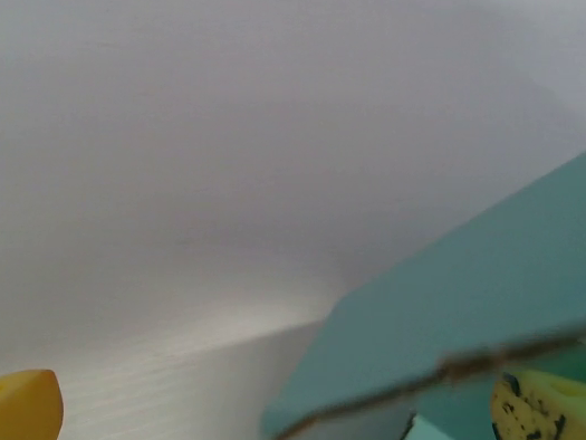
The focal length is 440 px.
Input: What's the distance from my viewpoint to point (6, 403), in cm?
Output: The distance from the camera to point (6, 403) is 7.4 centimeters.
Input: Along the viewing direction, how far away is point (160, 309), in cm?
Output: The camera sees point (160, 309) at a depth of 13.7 centimeters.
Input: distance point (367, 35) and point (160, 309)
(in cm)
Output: The real-world distance between point (367, 35) and point (160, 309) is approximately 14.8 centimeters.
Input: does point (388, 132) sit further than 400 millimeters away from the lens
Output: No.
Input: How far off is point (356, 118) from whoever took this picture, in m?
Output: From where the picture was taken, point (356, 118) is about 0.190 meters away.
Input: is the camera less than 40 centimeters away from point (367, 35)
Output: Yes.
